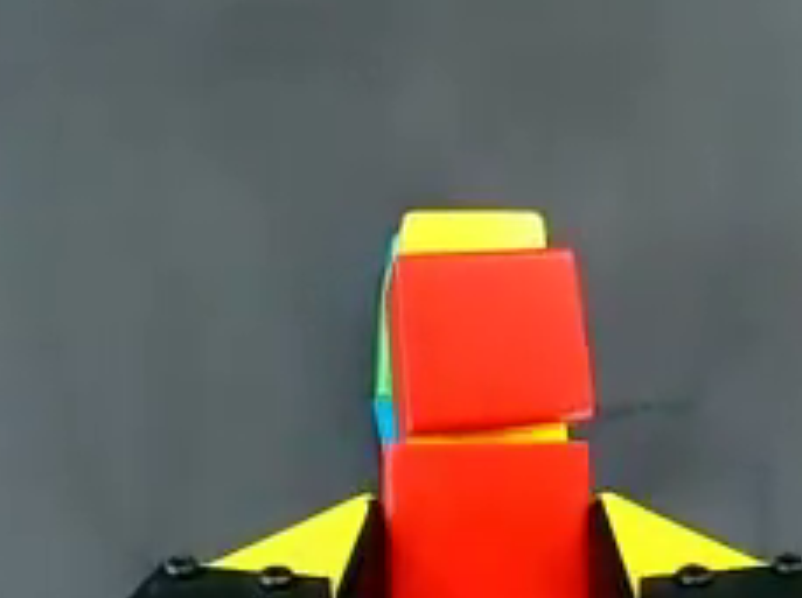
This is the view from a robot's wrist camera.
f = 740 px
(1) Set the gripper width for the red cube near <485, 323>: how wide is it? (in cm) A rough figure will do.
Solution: I'd put it at 3 centimetres.
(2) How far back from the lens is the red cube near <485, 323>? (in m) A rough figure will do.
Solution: I'd estimate 0.11 metres.
